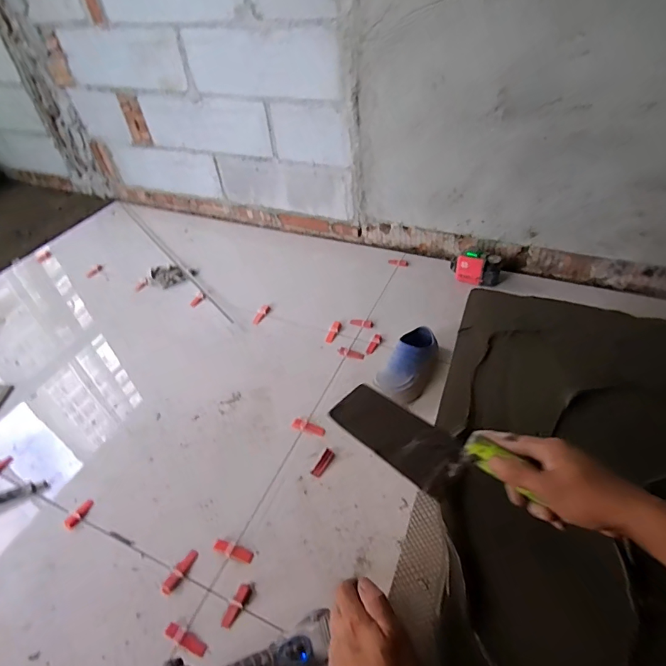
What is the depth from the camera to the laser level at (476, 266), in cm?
143.5
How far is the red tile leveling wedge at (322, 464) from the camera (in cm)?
102.7
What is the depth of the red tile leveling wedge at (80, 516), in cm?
99.2
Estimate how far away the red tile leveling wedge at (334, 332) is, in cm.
134.1
